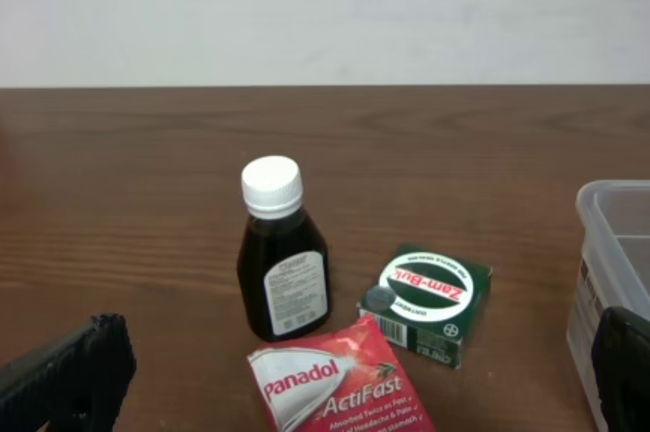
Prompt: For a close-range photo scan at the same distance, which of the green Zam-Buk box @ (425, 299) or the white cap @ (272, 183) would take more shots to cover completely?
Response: the green Zam-Buk box

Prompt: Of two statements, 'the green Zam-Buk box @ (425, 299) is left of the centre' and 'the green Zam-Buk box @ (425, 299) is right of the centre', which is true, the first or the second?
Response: the second

